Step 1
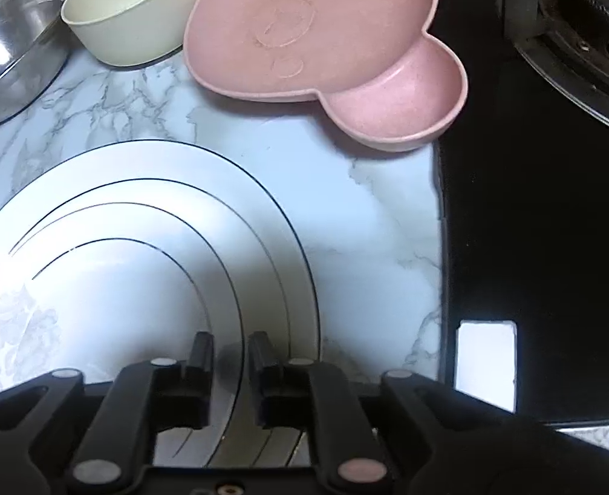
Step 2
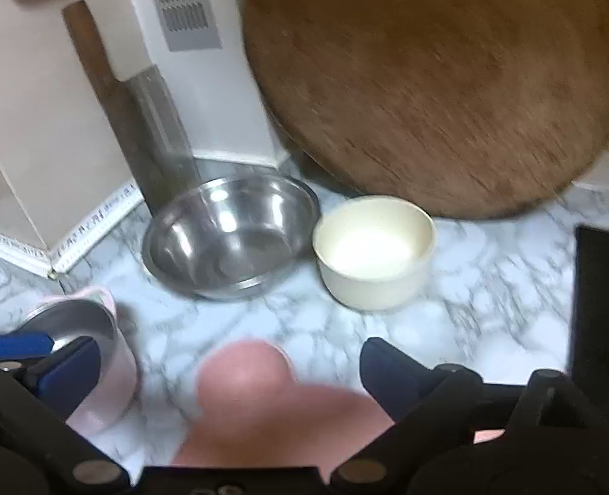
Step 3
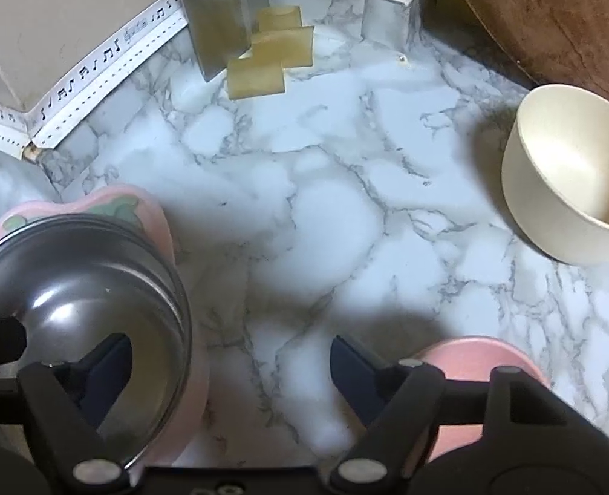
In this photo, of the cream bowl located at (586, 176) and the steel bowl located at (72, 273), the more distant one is the cream bowl.
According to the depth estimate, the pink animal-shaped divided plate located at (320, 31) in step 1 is 0.27 m from the camera.
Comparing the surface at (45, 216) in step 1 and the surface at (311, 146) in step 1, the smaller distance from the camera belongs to the surface at (45, 216) in step 1.
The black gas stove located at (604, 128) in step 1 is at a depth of 0.20 m.
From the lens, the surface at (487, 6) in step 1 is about 0.26 m away.
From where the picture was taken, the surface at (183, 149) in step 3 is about 0.30 m away.
